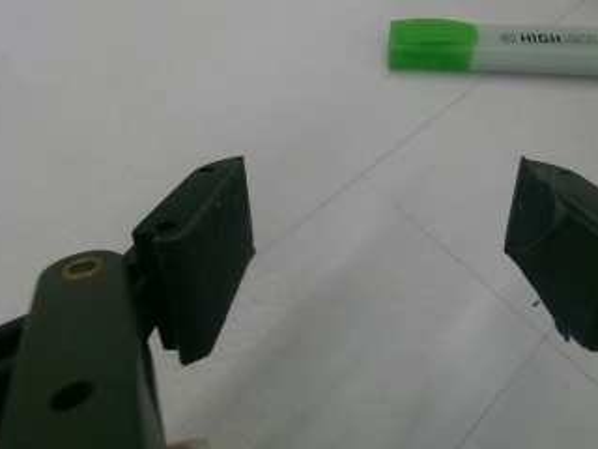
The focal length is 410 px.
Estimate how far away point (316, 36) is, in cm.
20.9
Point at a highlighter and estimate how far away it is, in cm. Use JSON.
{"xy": [434, 43], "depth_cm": 18.8}
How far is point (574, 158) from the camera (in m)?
0.177
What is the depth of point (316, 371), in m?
0.134
